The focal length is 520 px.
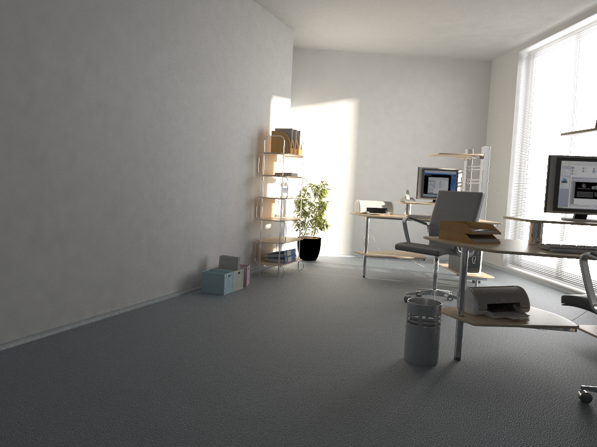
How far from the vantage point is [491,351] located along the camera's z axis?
3.42m

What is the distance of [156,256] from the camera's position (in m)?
4.33

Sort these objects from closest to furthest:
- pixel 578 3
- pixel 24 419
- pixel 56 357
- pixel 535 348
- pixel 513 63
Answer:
pixel 24 419
pixel 56 357
pixel 535 348
pixel 578 3
pixel 513 63

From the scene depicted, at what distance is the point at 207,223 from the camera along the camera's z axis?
5.02 m

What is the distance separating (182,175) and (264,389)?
2489 mm

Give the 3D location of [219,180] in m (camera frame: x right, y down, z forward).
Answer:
(-0.79, -0.44, 5.18)

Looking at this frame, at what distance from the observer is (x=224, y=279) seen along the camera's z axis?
4721 millimetres

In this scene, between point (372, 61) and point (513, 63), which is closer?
point (513, 63)

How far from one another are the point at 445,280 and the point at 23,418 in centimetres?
482

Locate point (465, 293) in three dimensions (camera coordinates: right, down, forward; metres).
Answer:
(1.02, 0.43, 3.17)

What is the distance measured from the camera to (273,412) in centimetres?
236

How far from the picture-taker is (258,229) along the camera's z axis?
239 inches

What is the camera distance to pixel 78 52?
11.2ft

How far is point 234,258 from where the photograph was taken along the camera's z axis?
499cm

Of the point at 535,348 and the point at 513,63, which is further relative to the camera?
the point at 513,63

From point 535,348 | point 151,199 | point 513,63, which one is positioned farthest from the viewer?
point 513,63

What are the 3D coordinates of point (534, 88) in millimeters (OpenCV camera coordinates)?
(3095, -1775, 6769)

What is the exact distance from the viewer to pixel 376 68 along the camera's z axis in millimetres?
7519

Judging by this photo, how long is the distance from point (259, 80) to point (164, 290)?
105 inches

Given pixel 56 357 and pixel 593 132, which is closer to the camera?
pixel 56 357

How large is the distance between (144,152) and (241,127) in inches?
63.3

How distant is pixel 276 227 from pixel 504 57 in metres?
4.03

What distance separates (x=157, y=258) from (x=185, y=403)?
212cm
